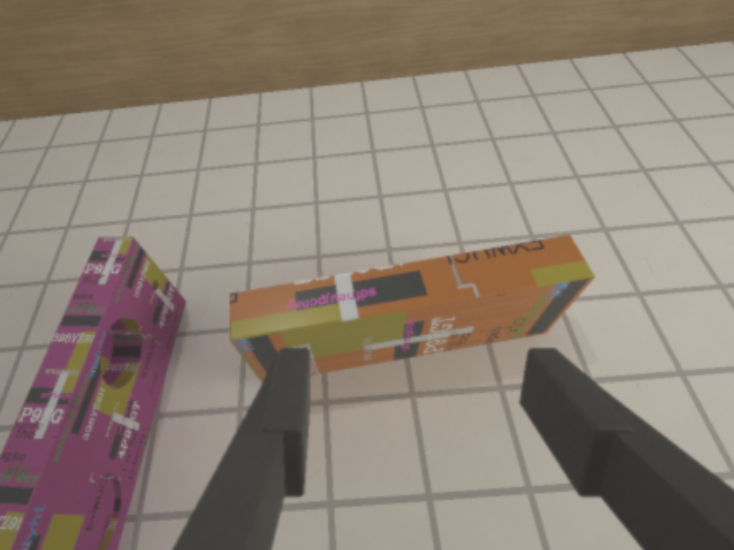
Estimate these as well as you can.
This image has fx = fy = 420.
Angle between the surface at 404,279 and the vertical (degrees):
90
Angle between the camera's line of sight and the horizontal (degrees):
60
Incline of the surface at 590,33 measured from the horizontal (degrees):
90
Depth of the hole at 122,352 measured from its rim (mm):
18
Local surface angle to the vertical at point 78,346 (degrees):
90
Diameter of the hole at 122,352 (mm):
38
